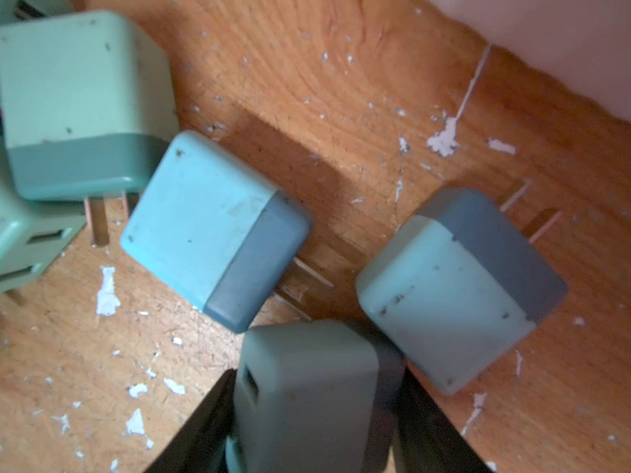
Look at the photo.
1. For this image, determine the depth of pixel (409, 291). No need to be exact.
7cm
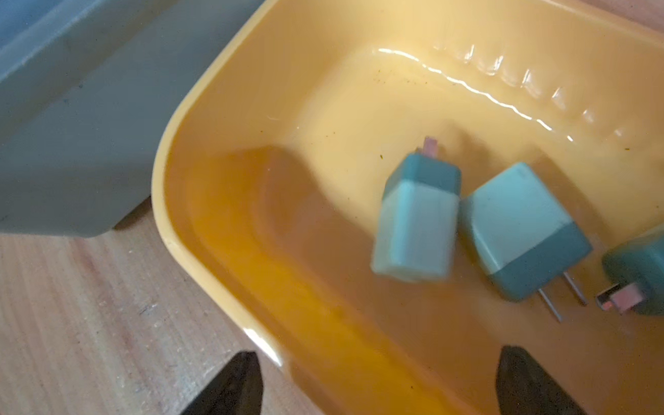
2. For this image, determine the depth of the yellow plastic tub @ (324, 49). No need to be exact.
20cm
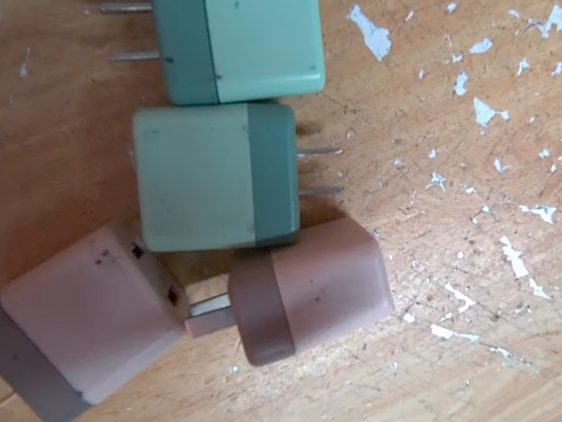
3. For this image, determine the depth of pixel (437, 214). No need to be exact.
17cm
